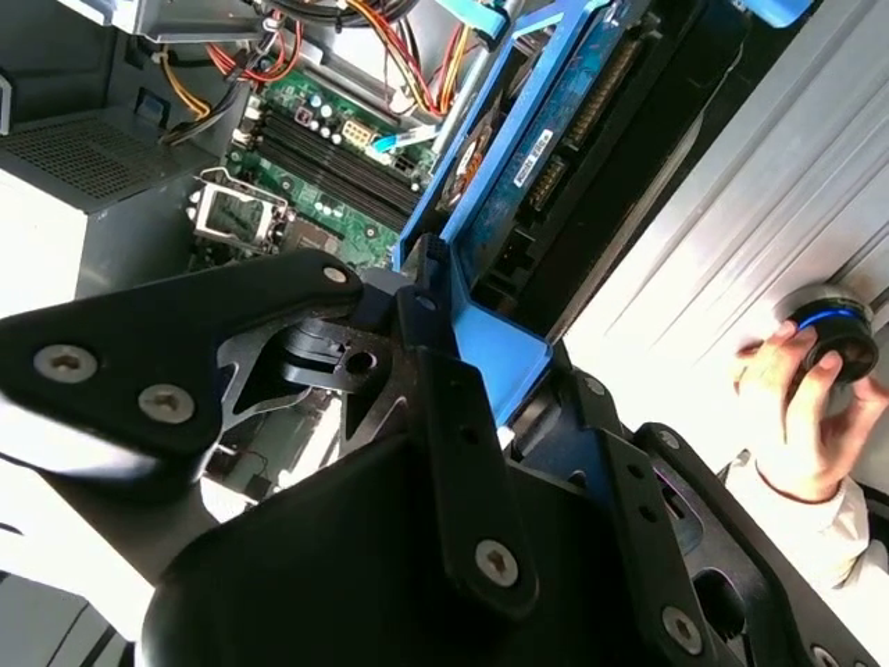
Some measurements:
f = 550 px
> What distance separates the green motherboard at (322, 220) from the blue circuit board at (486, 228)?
Roughly 31.6 centimeters in a straight line.
